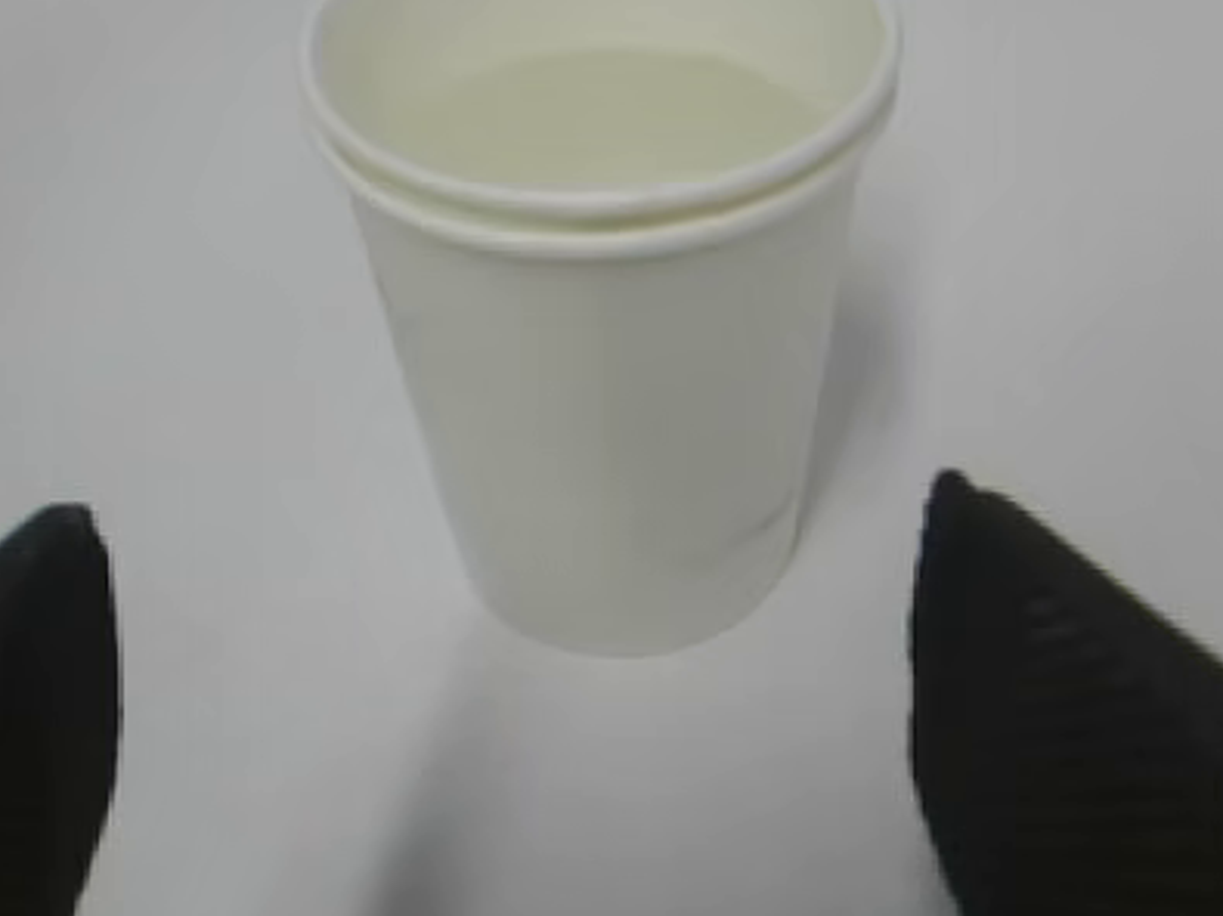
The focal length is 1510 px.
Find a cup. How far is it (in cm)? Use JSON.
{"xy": [599, 298], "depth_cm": 16.3}
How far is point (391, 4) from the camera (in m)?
0.20
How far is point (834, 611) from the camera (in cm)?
22.1
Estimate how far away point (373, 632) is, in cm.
22.6
